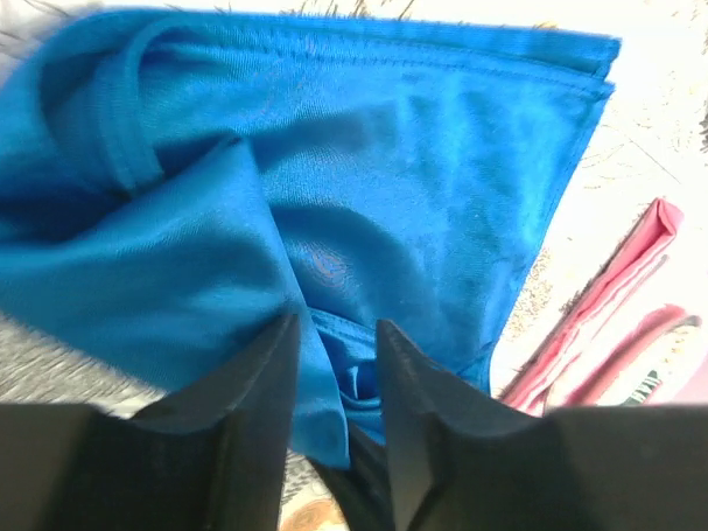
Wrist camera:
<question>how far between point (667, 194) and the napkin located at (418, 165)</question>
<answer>about 243 mm</answer>
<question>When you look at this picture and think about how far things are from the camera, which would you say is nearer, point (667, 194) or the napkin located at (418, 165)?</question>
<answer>the napkin located at (418, 165)</answer>
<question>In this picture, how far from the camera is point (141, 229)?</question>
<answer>about 108 mm</answer>
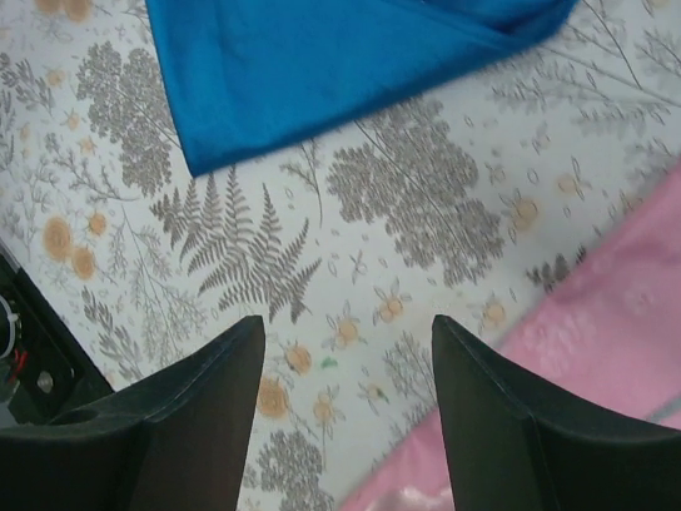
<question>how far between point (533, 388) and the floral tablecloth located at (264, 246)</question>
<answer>about 274 mm</answer>
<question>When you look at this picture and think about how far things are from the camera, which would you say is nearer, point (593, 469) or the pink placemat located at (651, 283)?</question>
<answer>point (593, 469)</answer>
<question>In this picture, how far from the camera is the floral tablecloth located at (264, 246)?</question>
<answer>about 345 mm</answer>
